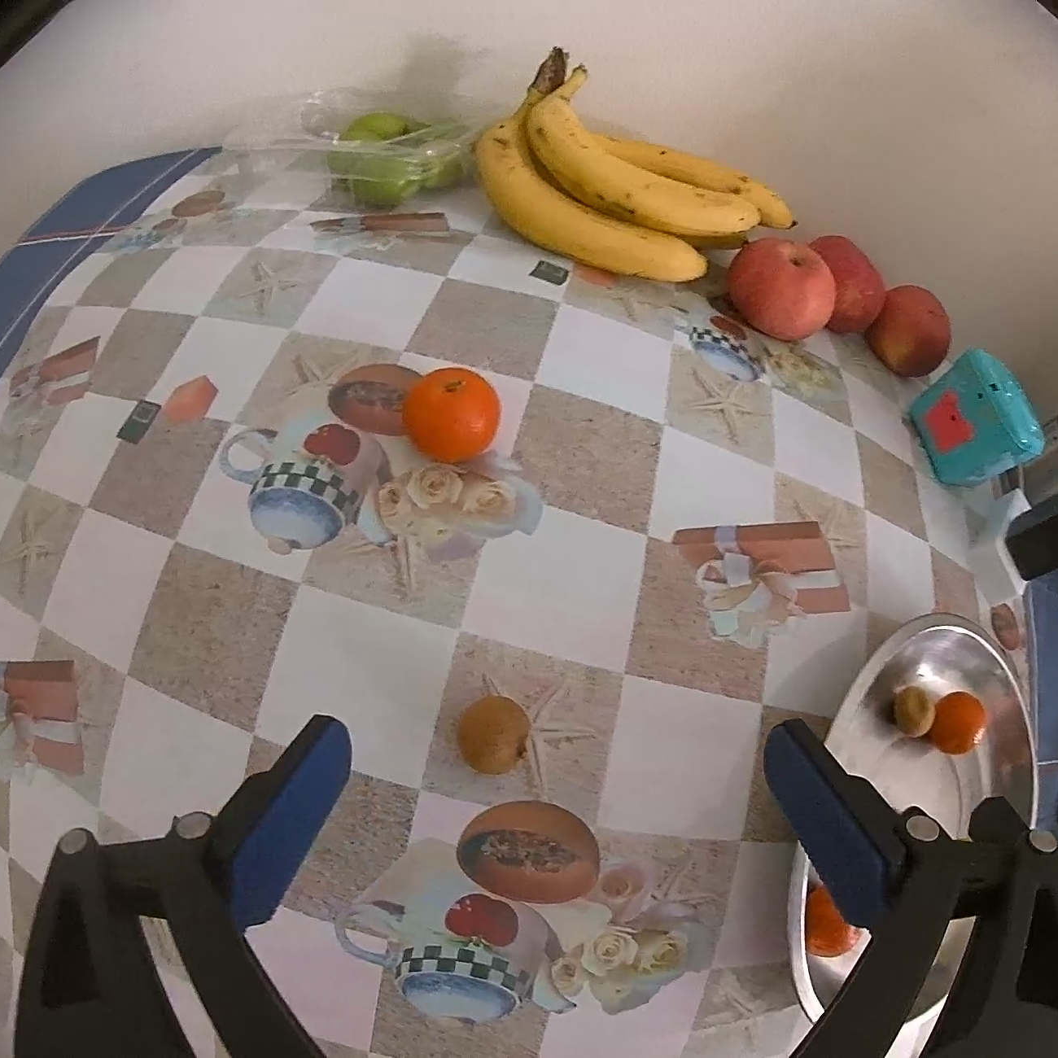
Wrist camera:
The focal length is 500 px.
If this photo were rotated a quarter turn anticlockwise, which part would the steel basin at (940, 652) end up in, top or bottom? top
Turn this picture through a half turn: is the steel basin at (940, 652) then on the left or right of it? left
